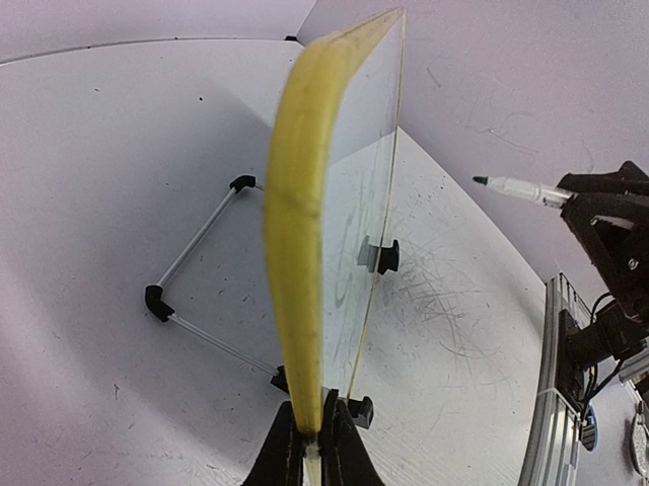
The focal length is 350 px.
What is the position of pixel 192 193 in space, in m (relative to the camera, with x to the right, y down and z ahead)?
(-0.105, -0.036, 0.280)

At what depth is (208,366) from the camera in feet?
0.666

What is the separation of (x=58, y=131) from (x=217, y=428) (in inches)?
10.95

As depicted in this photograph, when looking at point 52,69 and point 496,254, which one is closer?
point 52,69

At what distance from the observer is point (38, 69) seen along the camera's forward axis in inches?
10.45

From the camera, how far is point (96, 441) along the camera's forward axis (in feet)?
0.459

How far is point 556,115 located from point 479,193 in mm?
213

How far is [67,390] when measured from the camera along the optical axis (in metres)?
0.147

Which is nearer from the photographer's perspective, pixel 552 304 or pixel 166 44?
pixel 166 44

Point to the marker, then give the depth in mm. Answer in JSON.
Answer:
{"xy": [517, 186], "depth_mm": 145}

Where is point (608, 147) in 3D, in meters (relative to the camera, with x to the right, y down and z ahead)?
(0.508, -0.155, 0.434)

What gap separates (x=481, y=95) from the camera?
1.769 feet

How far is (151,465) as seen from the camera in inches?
5.84

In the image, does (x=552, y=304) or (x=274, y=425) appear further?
(x=552, y=304)

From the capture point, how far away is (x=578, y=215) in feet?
0.457

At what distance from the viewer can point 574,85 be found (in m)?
0.434

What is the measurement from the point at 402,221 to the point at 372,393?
22.8 centimetres

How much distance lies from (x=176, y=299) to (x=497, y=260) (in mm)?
479
